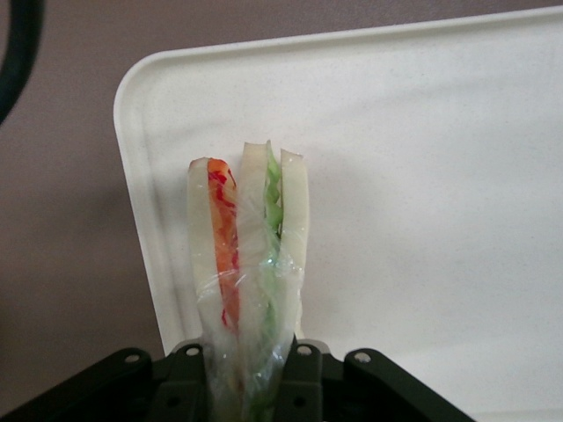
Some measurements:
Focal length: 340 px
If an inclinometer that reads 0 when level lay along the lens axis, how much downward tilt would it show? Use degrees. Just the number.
75
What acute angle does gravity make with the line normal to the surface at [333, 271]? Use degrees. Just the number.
0
